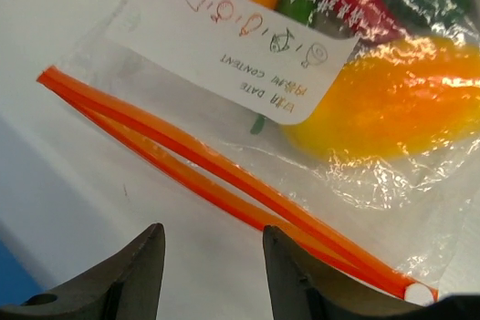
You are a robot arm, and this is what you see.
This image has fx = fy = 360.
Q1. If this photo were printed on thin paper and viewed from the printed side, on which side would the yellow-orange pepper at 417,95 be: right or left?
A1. right

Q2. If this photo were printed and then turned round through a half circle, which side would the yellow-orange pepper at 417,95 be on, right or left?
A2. left

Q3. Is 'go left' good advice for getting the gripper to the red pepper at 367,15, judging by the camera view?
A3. no

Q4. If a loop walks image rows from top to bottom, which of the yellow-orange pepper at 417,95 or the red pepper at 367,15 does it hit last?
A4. the yellow-orange pepper

